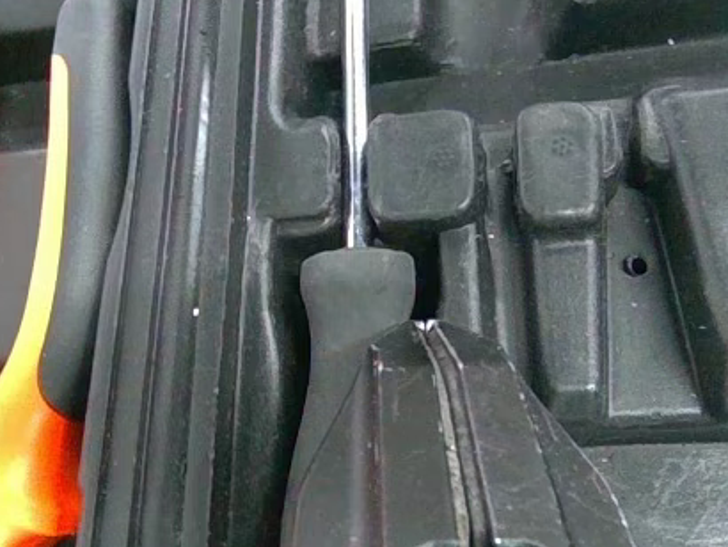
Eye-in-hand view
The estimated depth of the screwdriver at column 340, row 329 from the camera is 9.8 centimeters.
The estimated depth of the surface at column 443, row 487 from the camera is 6.1 centimeters.
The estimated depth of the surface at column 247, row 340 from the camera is 9.9 centimeters.
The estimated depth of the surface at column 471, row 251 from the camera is 10.4 centimeters.
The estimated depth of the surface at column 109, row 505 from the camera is 8.8 centimeters.
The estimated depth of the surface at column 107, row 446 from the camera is 9.1 centimeters.
